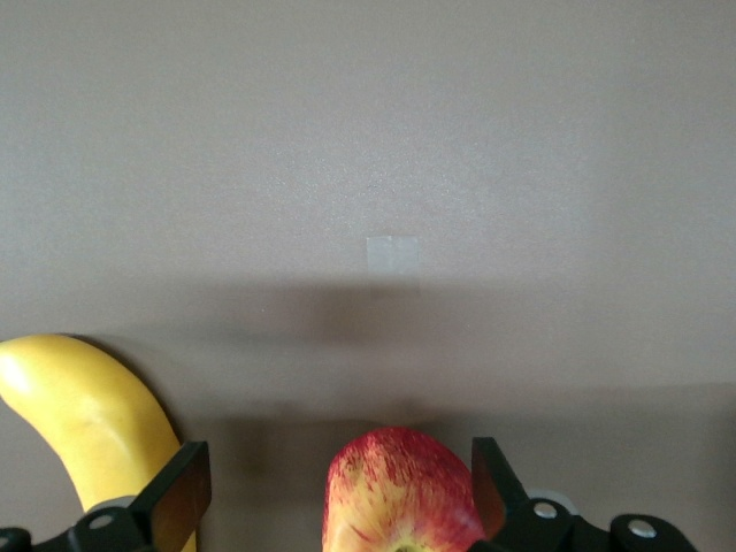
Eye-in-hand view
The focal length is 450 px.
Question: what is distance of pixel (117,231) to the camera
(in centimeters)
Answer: roughly 20.9cm

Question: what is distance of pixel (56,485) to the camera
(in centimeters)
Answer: roughly 21.9cm

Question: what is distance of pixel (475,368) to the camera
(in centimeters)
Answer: roughly 21.5cm

